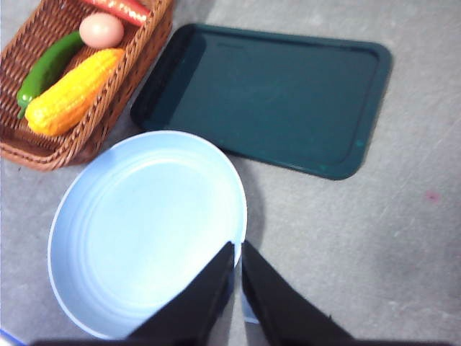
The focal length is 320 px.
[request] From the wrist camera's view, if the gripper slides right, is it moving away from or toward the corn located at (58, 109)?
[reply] away from
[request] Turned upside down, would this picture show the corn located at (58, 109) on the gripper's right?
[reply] yes
